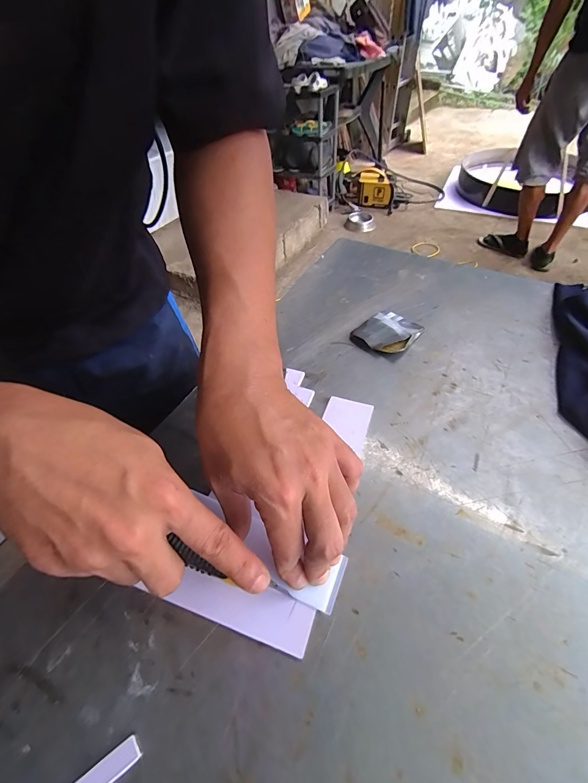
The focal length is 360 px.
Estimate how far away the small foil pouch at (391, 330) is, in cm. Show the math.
Edges: (350, 332), (422, 332)
Physical size ≈ 8.2 cm
Apparent size = 422 − 350 = 72 px
Depth = focal length × physical size / apparent size = 360 × 8.2 / 72 = 41.0 cm
